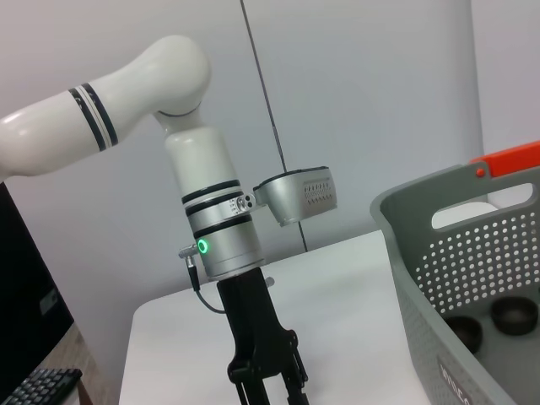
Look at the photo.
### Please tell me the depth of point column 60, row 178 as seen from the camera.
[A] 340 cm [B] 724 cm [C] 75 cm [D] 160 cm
C

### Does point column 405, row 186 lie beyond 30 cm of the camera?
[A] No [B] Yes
B

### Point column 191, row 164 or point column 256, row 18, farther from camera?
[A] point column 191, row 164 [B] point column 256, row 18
B

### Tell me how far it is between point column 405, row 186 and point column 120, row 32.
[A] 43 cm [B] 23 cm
A

